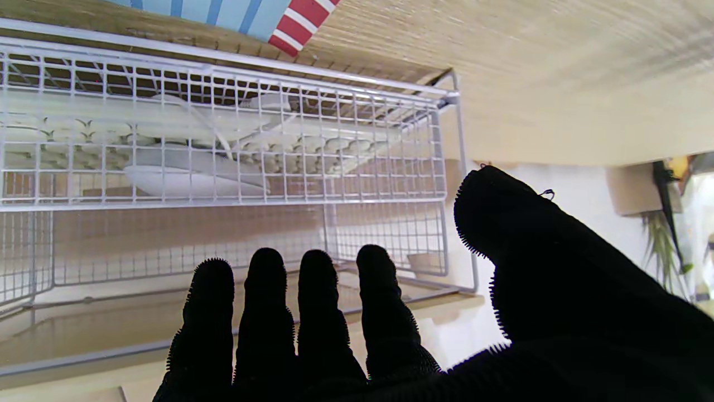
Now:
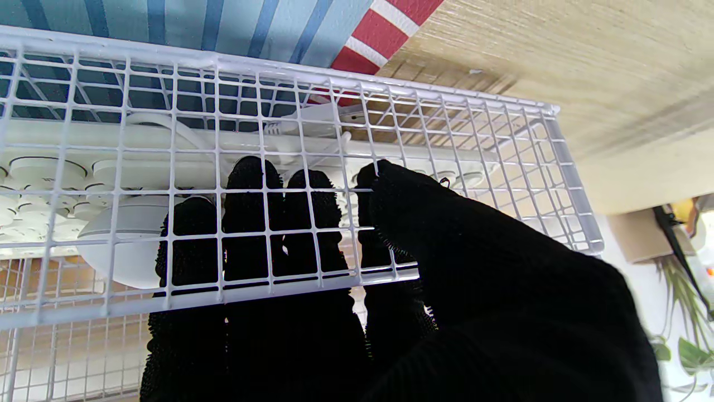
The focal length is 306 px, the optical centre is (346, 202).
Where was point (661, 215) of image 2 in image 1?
[659, 171]
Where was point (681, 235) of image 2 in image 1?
[673, 192]
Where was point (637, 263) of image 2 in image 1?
[626, 215]
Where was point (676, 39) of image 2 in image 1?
out of view
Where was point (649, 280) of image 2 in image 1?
[633, 232]
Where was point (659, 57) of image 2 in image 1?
out of view
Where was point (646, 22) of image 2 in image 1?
out of view
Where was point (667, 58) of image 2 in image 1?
out of view
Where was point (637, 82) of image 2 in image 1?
out of view
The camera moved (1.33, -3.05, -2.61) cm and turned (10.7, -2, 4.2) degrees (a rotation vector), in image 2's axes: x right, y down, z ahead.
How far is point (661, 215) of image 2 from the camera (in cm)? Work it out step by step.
Same point in image 1: (659, 171)
Lens distortion: small
Without the rotation = (659, 171) rotated by (-10.7, 2, -4.2) degrees = (678, 204)
Parallax in x = 678 - 661 = 17 px
Pixels from centre = 678 - 346 = 332 px
Depth = (focal length · move right - pixels from centre · move ahead) / parallax = (306 · 1.33 - 332 · (-2.61)) / 17 = (406.98 - (-866.52)) / 17 = 1273.5 / 17 = 74.9 cm
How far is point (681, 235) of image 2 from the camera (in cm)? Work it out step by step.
Same point in image 1: (673, 192)
Lens distortion: too large to triangulate
Depth ≈ 73.3 cm
